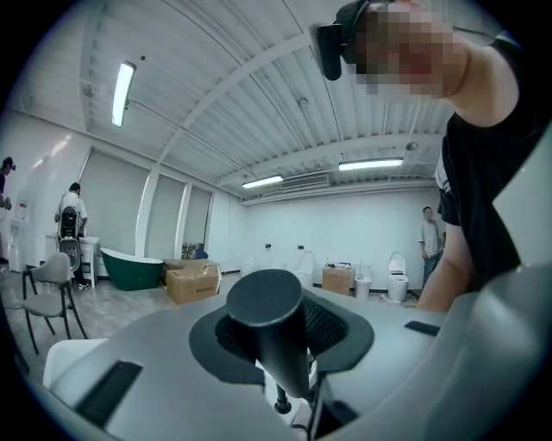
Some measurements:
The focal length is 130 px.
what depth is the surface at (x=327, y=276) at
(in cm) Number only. 242.1
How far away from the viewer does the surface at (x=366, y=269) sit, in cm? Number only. 253.2
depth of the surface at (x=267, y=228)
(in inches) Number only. 168.5
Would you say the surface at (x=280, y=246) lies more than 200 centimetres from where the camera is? Yes.
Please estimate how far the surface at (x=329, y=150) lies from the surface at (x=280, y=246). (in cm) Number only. 289.7
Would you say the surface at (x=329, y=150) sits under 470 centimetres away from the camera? Yes.
